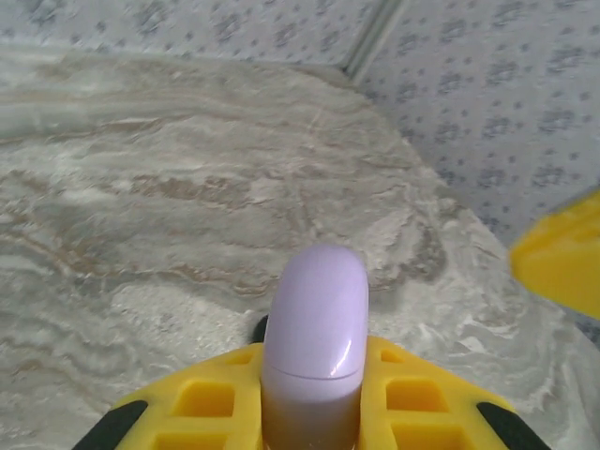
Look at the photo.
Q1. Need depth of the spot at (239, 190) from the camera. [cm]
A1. 39.6

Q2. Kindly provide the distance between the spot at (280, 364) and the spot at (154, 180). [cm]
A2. 32.7

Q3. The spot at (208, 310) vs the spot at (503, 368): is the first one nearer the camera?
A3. Yes

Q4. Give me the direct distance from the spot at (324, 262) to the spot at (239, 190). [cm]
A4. 32.9

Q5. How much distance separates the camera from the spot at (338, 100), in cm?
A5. 63.7

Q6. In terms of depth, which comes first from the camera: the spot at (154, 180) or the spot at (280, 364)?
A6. spot at (280, 364)

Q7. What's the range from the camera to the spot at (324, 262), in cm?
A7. 7.8

